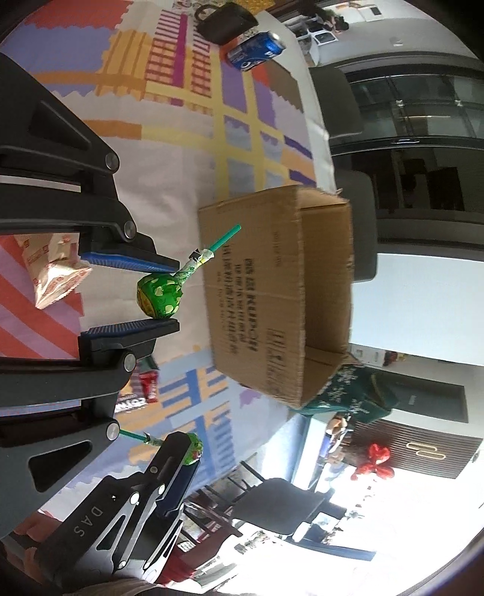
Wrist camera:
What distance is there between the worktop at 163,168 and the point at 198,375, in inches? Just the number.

11.1

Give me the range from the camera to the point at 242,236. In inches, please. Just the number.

9.0

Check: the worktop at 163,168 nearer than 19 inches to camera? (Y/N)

Y

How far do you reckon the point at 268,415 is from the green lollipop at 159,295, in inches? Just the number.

17.8

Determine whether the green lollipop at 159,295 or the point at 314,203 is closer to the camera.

green lollipop at 159,295

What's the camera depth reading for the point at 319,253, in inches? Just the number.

12.3

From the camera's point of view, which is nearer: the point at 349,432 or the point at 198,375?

point at 198,375

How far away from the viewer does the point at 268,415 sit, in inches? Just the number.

17.7

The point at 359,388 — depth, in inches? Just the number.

14.2

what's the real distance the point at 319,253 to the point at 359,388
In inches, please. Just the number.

10.6

